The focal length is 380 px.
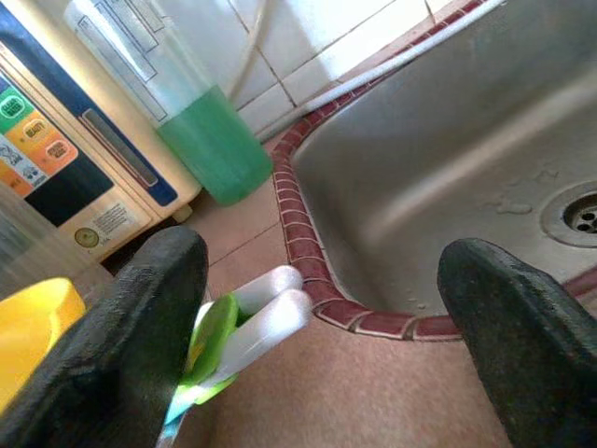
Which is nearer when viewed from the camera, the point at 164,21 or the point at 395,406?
the point at 395,406

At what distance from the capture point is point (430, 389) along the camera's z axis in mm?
97

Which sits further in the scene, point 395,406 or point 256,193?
point 256,193

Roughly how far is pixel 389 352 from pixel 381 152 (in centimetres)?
31.7

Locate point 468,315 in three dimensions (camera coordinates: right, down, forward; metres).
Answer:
(0.040, 0.021, 0.088)

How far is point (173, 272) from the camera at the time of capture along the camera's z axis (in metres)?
0.078

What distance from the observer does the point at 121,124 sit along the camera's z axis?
0.911ft

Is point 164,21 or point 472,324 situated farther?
point 164,21

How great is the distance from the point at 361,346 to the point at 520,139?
385 mm

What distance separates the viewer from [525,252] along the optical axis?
0.309 metres

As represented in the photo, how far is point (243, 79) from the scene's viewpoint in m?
0.442

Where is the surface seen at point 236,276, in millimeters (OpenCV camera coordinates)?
(-36, 29, 209)

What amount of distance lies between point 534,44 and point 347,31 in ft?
0.652

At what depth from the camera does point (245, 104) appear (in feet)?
1.491

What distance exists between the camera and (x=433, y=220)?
1.288 feet

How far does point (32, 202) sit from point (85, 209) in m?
0.040

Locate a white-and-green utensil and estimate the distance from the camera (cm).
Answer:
(243, 328), 9.1 cm

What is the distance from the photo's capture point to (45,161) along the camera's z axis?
28.0 cm
